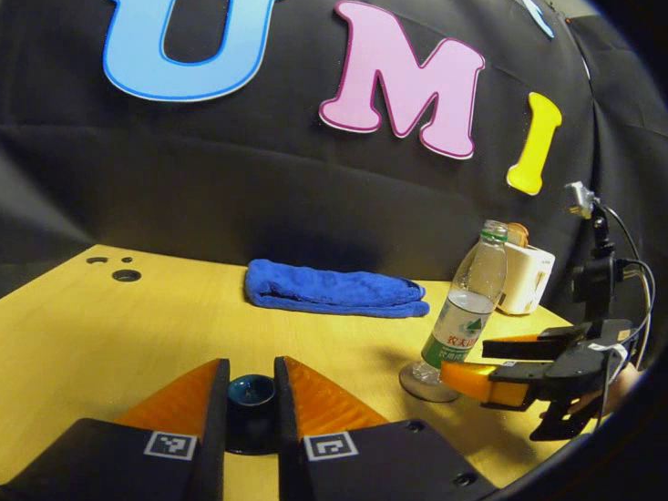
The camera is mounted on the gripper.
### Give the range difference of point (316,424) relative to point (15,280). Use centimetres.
-29

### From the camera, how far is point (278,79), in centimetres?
43

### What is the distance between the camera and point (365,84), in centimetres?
46

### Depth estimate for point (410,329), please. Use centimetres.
50

